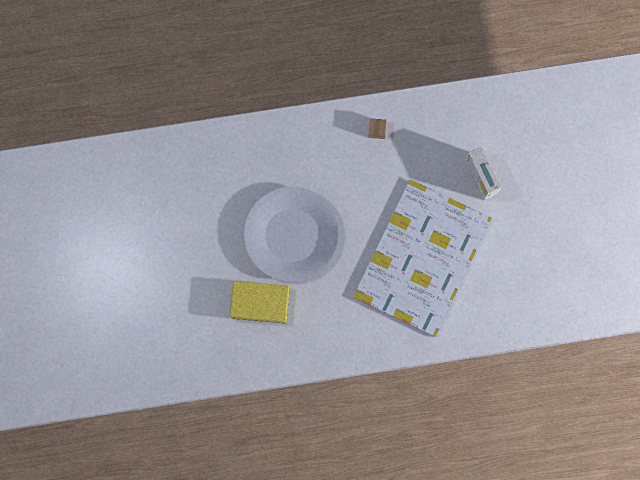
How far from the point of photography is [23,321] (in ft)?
8.240

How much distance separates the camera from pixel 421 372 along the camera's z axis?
3.138 m

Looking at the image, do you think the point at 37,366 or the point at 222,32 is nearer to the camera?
the point at 37,366

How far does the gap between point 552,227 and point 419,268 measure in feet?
0.844

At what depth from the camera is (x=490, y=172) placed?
2470mm

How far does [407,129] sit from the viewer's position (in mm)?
2555

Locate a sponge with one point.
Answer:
[259,302]

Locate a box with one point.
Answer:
[482,173]

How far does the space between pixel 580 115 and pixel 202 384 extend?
857 millimetres

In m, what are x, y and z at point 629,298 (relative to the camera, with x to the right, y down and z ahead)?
(0.563, 0.106, 2.500)

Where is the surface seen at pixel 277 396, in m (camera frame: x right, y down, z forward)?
(-0.097, 0.357, 3.135)

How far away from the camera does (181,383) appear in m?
2.490

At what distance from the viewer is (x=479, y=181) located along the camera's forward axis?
2492 millimetres

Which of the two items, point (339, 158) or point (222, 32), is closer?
point (339, 158)

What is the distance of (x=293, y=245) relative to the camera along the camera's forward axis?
8.271ft

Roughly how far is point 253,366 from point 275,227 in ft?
0.846

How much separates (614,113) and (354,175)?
0.497m

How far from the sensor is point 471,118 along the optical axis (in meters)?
2.556
